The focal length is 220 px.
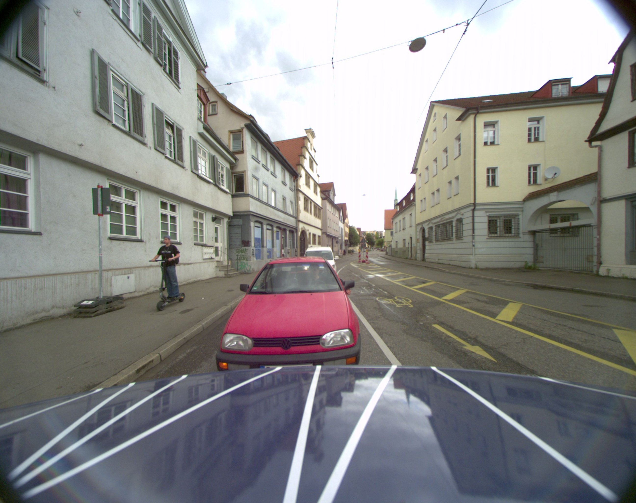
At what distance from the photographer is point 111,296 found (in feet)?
19.8

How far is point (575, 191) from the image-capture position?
38.6 ft

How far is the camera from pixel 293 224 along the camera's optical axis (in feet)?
74.5

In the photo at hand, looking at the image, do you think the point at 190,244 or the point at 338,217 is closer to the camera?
the point at 190,244

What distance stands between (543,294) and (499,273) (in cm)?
601

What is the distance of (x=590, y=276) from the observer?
429 inches

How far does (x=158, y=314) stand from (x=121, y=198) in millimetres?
3964

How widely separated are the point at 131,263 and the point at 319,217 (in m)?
27.5

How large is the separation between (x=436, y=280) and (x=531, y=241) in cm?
896

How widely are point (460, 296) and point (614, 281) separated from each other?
27.0 ft

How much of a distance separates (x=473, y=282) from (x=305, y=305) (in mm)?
10982

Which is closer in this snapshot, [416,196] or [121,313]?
[121,313]

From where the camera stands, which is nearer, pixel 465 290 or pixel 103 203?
pixel 103 203

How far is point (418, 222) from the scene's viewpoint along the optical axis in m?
26.3

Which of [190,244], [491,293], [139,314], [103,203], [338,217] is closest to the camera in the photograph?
[103,203]

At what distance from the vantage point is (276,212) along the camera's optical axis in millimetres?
18615

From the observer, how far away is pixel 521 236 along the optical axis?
15.2 metres

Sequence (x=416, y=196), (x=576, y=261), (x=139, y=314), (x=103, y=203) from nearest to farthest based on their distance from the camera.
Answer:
1. (x=103, y=203)
2. (x=139, y=314)
3. (x=576, y=261)
4. (x=416, y=196)

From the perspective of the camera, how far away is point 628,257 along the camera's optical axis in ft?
31.3

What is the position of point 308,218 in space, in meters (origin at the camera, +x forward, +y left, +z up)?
(27.34, 1.34, 4.28)

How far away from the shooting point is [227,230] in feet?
44.0

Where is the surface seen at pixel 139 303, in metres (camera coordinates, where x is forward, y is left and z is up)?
(6.76, 5.45, -1.49)

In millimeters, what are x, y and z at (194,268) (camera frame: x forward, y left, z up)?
(9987, 5578, -659)
